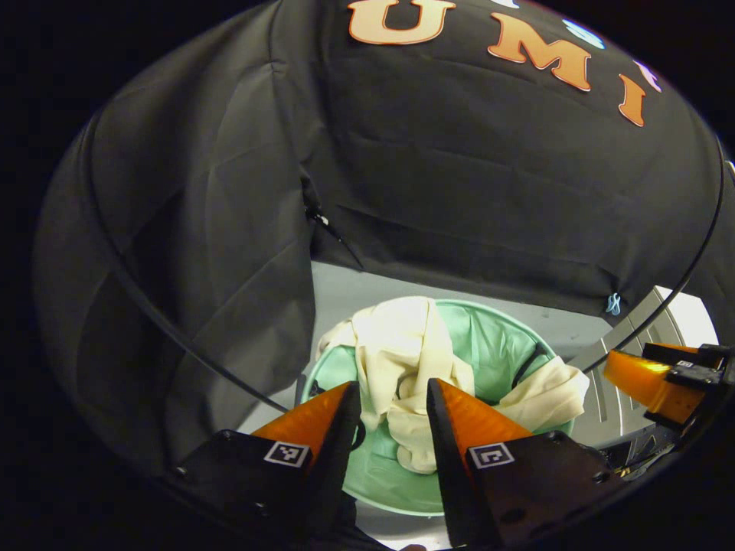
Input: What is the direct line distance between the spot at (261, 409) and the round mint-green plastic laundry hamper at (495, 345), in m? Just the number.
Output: 0.776
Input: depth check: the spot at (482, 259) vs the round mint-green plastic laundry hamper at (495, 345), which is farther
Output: spot at (482, 259)
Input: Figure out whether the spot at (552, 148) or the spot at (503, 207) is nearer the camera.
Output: spot at (552, 148)
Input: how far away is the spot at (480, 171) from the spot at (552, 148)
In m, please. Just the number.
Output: 0.256
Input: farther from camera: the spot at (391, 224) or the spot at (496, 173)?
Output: spot at (391, 224)
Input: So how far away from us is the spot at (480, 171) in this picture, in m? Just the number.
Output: 0.628
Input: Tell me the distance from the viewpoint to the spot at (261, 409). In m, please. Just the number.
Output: 0.670
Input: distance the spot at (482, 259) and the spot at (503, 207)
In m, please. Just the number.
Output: 0.295
